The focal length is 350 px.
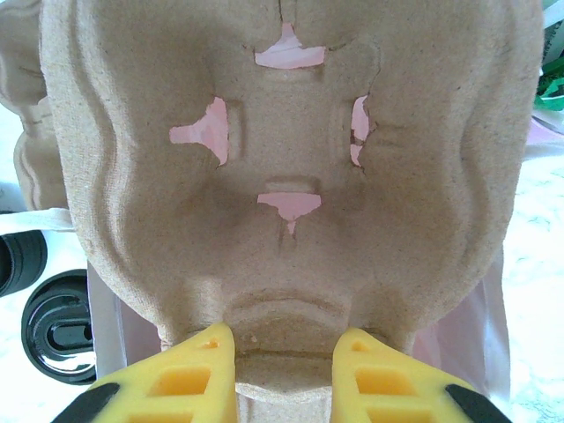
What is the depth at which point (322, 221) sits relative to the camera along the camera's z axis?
0.109m

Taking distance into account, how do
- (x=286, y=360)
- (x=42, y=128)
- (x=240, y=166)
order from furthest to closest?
(x=42, y=128)
(x=240, y=166)
(x=286, y=360)

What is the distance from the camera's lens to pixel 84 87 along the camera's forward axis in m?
0.073

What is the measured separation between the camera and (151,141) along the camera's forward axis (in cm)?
8.5

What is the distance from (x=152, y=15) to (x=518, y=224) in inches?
15.49

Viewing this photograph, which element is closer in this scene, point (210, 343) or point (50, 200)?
point (210, 343)

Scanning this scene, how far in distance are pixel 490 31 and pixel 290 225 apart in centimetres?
6.8

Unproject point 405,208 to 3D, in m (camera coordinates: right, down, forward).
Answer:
(0.033, -0.002, 0.093)

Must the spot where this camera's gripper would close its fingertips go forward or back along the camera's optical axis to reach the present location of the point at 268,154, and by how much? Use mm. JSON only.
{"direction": "forward", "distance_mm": 19}

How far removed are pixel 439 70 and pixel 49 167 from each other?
36.6 cm

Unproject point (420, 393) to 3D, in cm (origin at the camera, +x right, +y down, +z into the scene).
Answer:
(2.4, 3.1, 6.0)

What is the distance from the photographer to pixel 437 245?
3.34 inches

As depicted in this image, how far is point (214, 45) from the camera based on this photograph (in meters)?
0.096

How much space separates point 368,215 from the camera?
0.344 feet

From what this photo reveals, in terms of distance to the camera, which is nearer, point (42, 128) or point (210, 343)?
point (210, 343)

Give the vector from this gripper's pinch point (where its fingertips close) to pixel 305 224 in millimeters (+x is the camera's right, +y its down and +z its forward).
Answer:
(7, -33, 14)

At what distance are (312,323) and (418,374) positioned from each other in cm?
2.8

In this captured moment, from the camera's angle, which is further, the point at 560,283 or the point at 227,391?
the point at 560,283

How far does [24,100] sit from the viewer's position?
321 mm

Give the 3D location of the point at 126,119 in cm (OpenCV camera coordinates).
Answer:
(-3.5, -2.2, 7.8)

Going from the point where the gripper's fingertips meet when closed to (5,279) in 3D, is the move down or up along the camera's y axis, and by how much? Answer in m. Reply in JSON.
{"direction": "down", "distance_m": 0.027}

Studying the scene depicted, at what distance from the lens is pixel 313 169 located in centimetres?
11.2

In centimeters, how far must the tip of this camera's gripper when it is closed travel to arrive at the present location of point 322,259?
2.6

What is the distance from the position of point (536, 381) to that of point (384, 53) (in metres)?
0.427

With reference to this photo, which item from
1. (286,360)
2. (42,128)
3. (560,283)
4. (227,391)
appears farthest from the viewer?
(560,283)

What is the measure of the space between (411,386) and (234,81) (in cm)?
9.1

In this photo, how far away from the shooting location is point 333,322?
0.087 metres
